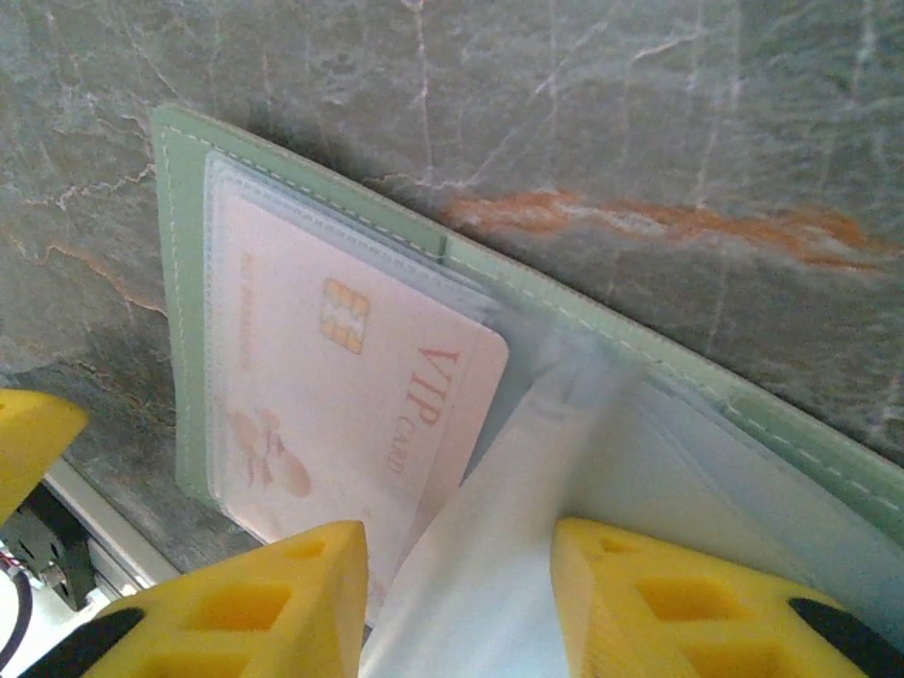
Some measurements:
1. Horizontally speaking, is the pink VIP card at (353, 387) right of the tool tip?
no
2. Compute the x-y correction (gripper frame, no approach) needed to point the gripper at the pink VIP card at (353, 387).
left 1.8 cm / up 2.3 cm
